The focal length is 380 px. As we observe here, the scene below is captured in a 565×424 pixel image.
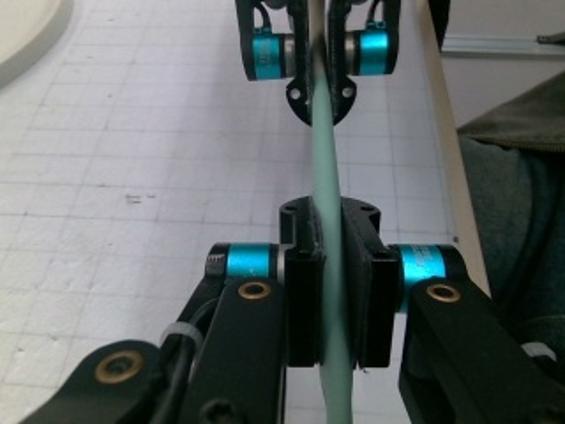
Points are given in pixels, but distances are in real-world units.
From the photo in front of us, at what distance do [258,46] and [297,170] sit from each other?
0.08 meters

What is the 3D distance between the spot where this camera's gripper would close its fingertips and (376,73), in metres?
0.06

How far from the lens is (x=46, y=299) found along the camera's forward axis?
17.7 centimetres

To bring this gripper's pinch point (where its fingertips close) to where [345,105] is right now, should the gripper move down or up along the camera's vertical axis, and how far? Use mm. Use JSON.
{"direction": "up", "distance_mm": 46}

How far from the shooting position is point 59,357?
0.536 feet

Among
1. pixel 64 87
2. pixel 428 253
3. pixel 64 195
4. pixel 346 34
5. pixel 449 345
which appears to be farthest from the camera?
pixel 64 87

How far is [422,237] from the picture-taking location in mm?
181

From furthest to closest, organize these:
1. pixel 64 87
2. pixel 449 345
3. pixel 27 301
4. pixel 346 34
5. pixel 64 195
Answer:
pixel 64 87 > pixel 64 195 > pixel 27 301 > pixel 346 34 > pixel 449 345

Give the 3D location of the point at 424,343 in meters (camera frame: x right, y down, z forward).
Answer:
(0.024, 0.022, 0.063)

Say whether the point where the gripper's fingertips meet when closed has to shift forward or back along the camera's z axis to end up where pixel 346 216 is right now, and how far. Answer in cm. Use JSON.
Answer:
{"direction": "back", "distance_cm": 1.9}

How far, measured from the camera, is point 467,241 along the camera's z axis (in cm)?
17.9

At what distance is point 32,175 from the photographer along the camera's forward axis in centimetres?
21.3

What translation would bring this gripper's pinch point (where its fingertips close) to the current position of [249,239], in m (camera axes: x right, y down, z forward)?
(-0.027, 0.006, 0.072)

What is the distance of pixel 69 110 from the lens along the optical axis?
23.7 centimetres

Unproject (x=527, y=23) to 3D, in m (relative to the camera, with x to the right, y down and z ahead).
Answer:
(0.723, -0.556, 1.108)

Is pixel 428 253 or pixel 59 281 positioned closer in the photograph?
pixel 428 253

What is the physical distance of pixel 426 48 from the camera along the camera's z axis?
24.9 centimetres

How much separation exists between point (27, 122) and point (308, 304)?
235mm

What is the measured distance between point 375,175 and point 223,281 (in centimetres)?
14.1

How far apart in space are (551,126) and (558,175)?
0.05 m

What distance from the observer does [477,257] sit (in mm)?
175

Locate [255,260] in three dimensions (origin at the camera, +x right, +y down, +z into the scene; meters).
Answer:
(-0.006, 0.010, 0.080)

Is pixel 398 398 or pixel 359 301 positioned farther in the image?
pixel 398 398

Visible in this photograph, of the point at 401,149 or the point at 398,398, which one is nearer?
the point at 398,398

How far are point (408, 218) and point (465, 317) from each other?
130 mm

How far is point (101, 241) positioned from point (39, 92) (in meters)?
0.13

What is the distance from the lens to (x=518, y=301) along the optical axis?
0.26 m
